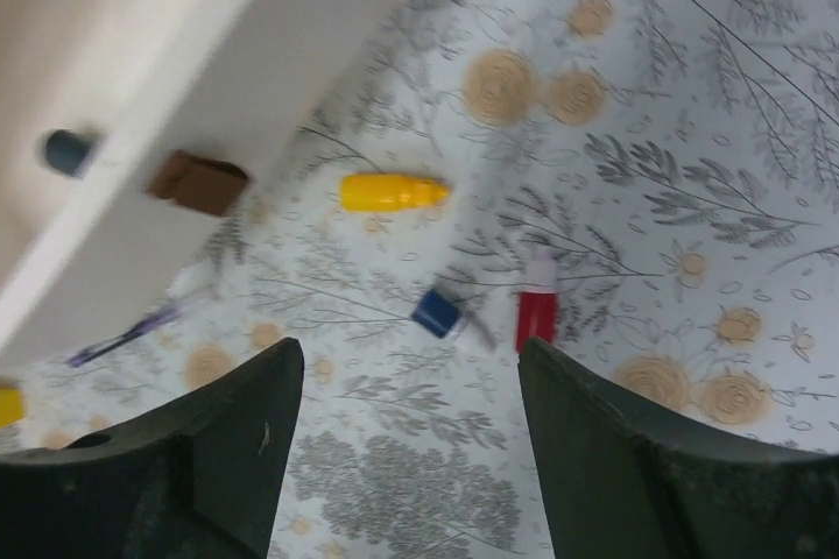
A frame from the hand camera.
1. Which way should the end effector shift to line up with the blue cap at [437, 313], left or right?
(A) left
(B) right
B
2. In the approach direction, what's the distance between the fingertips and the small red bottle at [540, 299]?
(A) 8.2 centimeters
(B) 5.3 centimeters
A
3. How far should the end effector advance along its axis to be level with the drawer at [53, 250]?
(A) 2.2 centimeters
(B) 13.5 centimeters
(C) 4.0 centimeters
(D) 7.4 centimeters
C
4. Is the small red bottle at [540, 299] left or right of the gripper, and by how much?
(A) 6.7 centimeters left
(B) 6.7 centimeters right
B
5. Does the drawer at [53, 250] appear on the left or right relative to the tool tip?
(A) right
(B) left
B
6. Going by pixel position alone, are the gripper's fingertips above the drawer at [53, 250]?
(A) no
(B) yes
A
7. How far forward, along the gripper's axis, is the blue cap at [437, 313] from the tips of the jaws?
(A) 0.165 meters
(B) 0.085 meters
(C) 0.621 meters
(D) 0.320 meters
B
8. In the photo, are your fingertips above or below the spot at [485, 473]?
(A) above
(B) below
A
